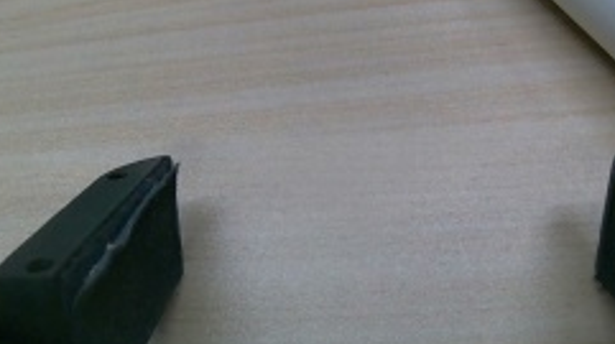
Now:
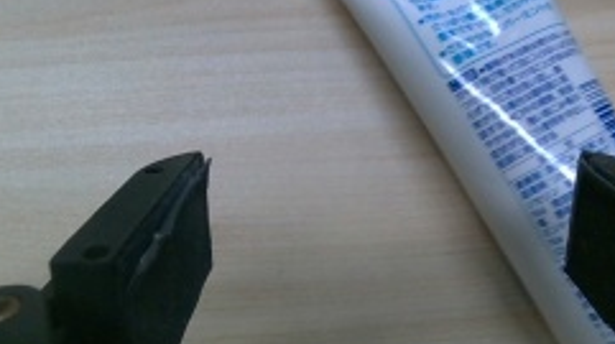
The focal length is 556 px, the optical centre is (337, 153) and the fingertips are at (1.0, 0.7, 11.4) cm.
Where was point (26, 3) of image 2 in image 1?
out of view
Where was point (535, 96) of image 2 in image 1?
out of view
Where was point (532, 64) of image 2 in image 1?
out of view
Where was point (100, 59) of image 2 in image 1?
[209, 23]
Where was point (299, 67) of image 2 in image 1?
[439, 18]
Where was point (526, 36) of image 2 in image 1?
out of view
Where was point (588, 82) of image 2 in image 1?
out of view
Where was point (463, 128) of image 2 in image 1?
out of view
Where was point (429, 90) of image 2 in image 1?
out of view
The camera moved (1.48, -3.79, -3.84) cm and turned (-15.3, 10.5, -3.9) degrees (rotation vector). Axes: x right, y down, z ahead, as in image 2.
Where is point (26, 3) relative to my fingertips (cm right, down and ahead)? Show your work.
In image 1: out of view, so can't triangulate
Estimated depth ≈ 14.1 cm
Right of the camera = (x - centre x) · depth / focal length = (26 - 337) · 14.1 / 556 = -7.9 cm
Down from the camera = (y - centre y) · depth / focal length = (3 - 153) · 14.1 / 556 = -3.8 cm
From the fingertips = (right, down, depth) - fingertips = (-7.9, -3.8, 14.1) - (1.0, 0.7, 11.4) = (-8.9, -4.5, 2.7) cm
Between the fingers? no
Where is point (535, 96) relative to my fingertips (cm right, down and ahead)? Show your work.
In image 1: out of view, so can't triangulate
Estimated depth ≈ 13.4 cm
Right of the camera = (x - centre x) · depth / focal length = (535 - 337) · 13.4 / 556 = 4.8 cm
Down from the camera = (y - centre y) · depth / focal length = (96 - 153) · 13.4 / 556 = -1.4 cm
From the fingertips = (right, down, depth) - fingertips = (4.8, -1.4, 13.4) - (1.0, 0.7, 11.4) = (3.8, -2.1, 2.0) cm
Between the fingers? no
